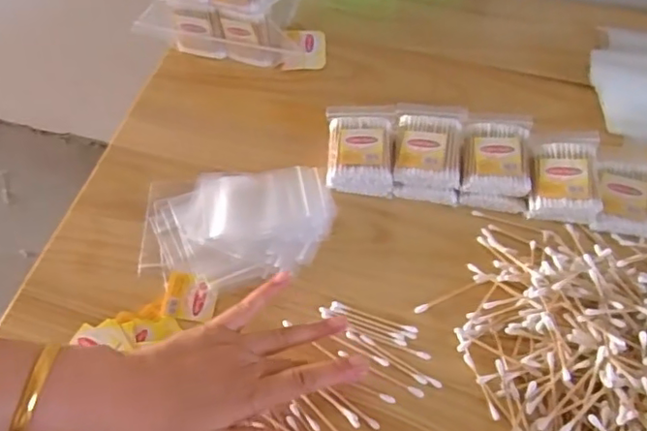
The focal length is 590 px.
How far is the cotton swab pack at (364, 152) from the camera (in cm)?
55.8
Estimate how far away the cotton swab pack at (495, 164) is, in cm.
54.5
